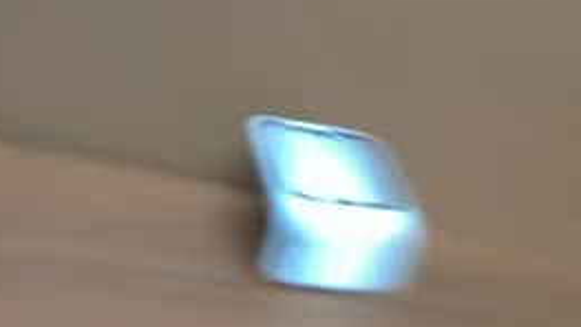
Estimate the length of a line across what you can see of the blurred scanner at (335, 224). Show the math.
Physical size ≈ 13.4 cm
Edges: (335, 127), (335, 290)
Apparent size = 290 − 127 = 163 px
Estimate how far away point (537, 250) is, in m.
0.770
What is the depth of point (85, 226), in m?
0.503
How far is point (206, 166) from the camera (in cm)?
64.8
